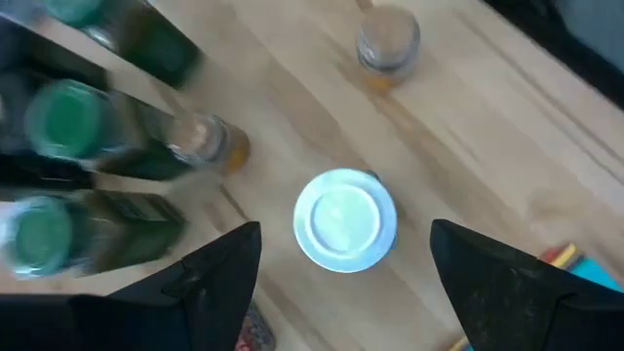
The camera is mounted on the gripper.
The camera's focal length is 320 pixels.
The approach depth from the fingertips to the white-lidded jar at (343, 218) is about 5.0 centimeters.
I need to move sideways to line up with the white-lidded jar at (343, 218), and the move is 0.5 centimeters to the right.
